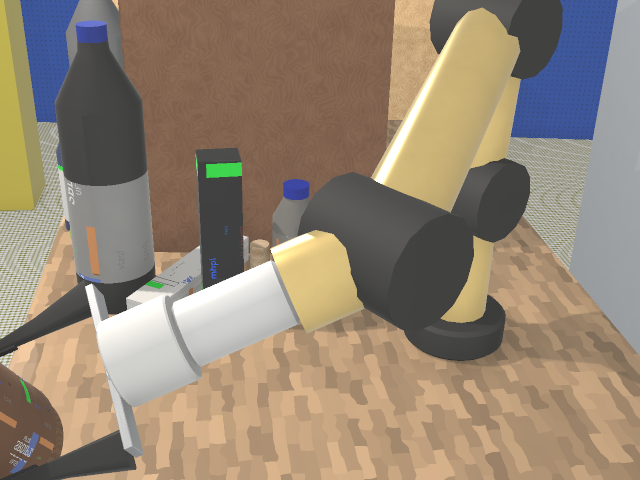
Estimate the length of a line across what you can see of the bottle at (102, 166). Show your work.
Real size ≈ 8.6 cm
Edge pixels: (63, 172), (146, 161)
Size in pixels = √((146 − 63)² + (172 − 161)²) = 84 px
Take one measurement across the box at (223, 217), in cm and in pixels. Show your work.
Real size ≈ 4.4 cm
Edge pixels: (199, 219), (242, 217)
Size in pixels = √((242 − 199)² + (219 − 217)²) = 43 px
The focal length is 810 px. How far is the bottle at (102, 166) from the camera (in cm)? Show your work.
Depth = focal length × real size / size in pixels = 810 × 8.6 / 84 = 82.9 cm
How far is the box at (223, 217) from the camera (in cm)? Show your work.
Depth = focal length × real size / size in pixels = 810 × 4.4 / 43 = 82.9 cm
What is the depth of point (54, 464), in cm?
51.2
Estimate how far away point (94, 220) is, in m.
0.855
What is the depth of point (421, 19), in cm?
152.7
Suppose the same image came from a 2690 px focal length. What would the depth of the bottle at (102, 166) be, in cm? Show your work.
Depth = focal length × real size / size in pixels = 2690 × 8.6 / 84 = 275.4 cm
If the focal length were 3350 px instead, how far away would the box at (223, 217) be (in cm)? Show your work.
Depth = focal length × real size / size in pixels = 3350 × 4.4 / 43 = 342.8 cm
